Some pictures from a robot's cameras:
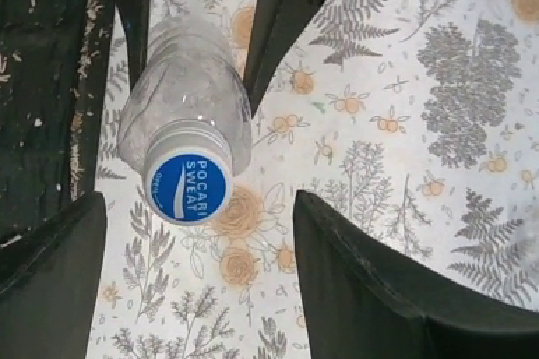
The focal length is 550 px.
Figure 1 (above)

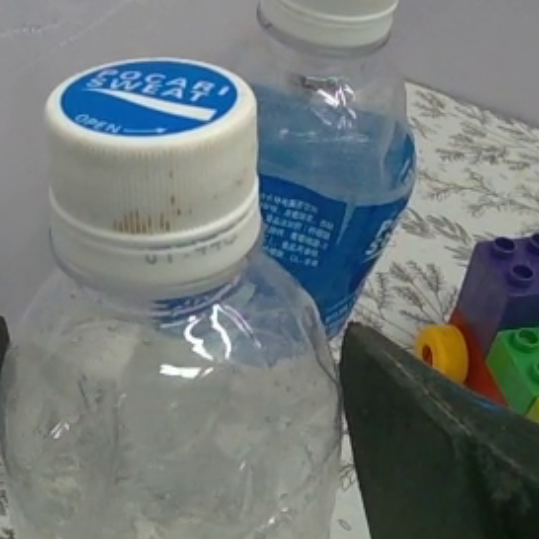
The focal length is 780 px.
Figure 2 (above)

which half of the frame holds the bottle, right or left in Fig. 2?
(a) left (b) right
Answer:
a
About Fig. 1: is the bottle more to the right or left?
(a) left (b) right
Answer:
a
